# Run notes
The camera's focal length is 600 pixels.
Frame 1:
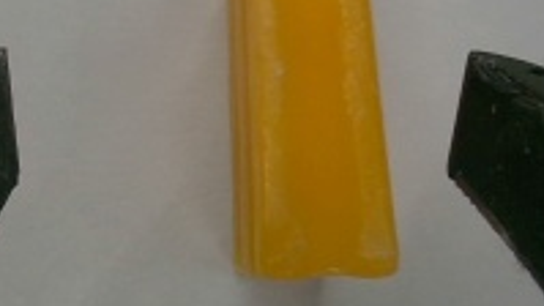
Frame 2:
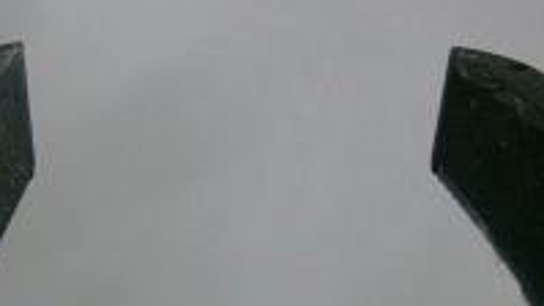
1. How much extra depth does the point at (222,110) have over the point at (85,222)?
0.034 meters
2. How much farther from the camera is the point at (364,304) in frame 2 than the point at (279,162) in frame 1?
0.074 meters
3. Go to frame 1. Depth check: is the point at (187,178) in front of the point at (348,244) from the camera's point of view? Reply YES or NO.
NO
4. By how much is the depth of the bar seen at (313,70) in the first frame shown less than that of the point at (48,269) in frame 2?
0.039 meters
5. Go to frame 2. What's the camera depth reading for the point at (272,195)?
0.215 meters
